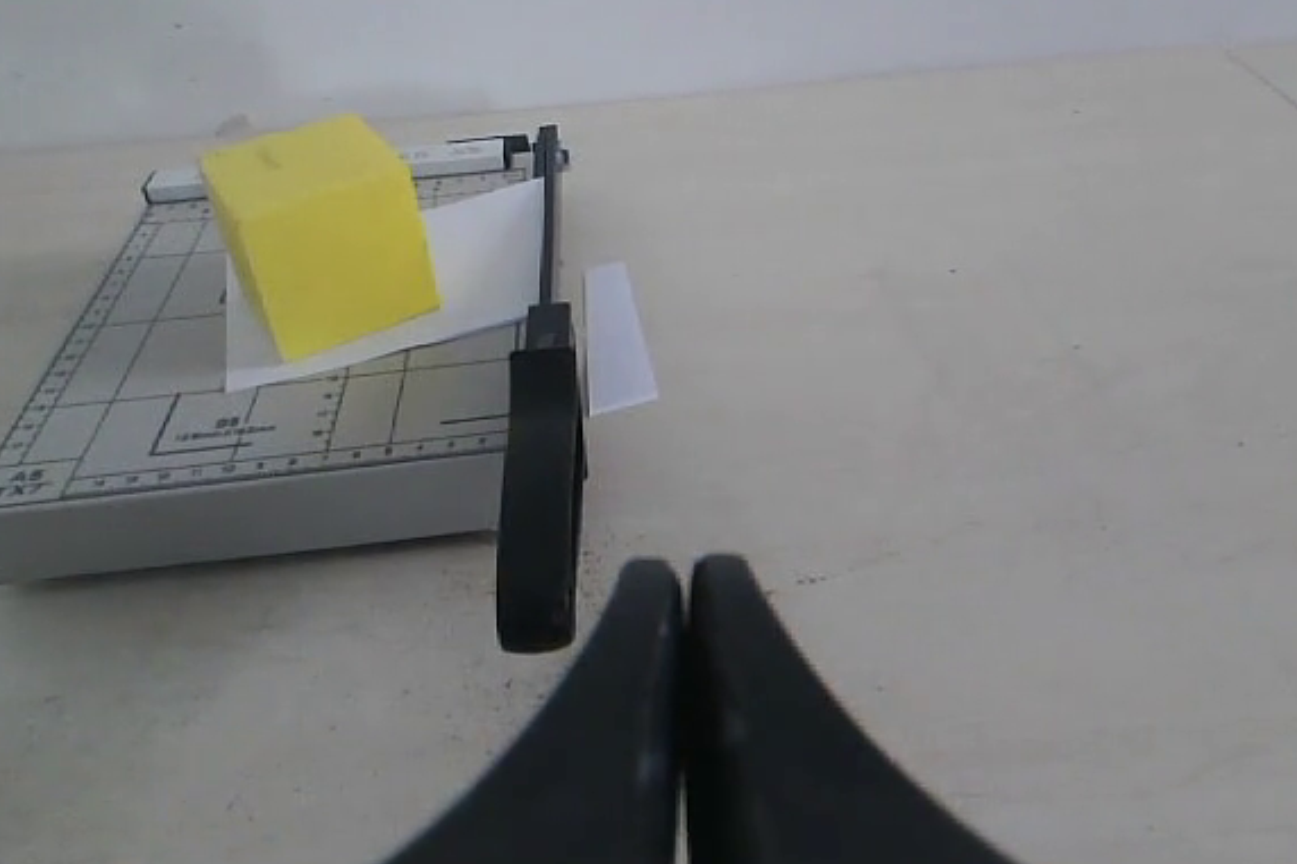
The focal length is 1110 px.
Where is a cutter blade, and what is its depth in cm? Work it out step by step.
Location: (545, 456)
Endpoints: (511, 387), (581, 392)
Apparent span = √((581 - 511)² + (392 - 387)²) = 70 px
Physical span ≈ 2.0 cm
Depth = focal length · physical span / apparent span = 1110 · 2.0 / 70 = 31.7 cm
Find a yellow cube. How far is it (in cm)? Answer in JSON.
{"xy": [325, 232], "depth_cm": 38.6}
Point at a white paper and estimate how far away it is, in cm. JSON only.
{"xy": [484, 257], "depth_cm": 45.6}
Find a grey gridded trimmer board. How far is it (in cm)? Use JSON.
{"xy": [196, 434], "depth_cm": 37.2}
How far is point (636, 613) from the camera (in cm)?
10.1
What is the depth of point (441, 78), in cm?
65.1
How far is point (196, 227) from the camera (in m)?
0.492
